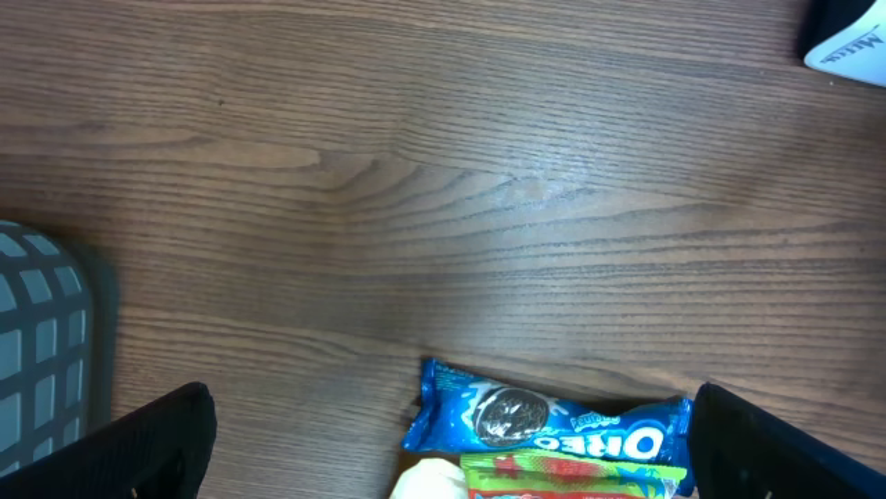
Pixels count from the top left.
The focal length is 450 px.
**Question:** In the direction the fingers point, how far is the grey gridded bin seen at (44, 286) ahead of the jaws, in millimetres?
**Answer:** ~132 mm.

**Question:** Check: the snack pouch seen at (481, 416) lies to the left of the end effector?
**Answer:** Nope.

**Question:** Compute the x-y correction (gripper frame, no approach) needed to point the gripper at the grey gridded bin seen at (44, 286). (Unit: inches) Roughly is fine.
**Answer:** Left: 8 in, then down: 2 in.

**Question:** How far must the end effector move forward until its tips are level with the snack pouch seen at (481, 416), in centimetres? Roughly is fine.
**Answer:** ~14 cm.

